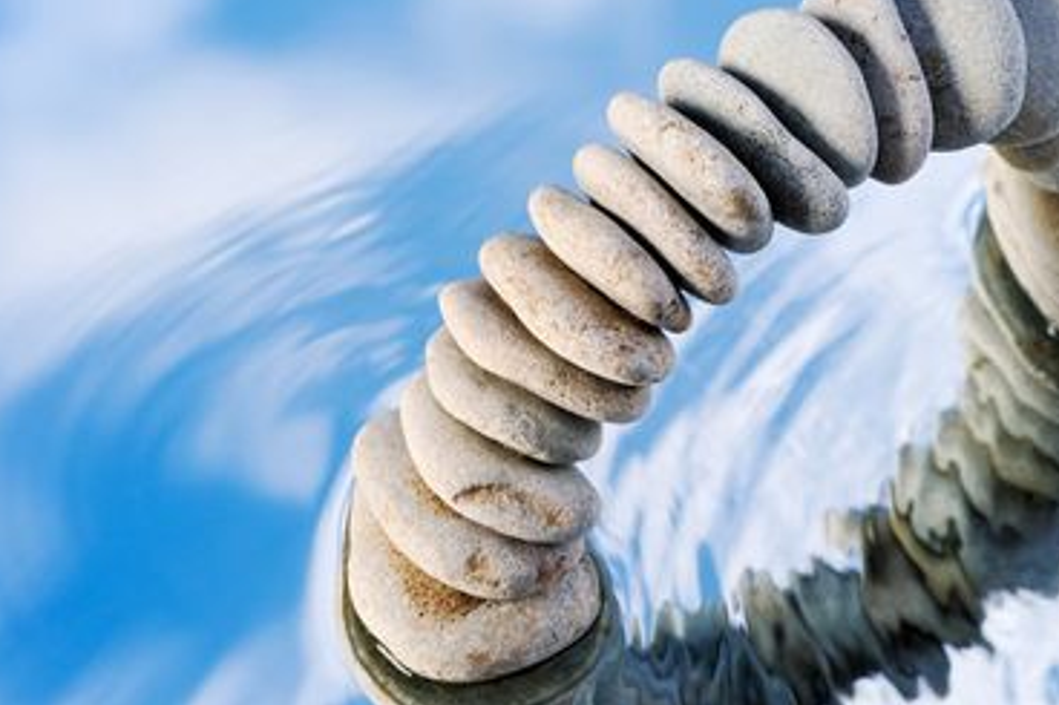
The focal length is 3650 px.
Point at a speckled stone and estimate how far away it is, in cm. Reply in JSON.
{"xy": [458, 617], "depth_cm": 93.3}
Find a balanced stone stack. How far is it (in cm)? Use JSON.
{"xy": [717, 199], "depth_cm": 87.0}
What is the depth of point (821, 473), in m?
1.039
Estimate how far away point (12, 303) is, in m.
1.167
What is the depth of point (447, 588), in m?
0.933
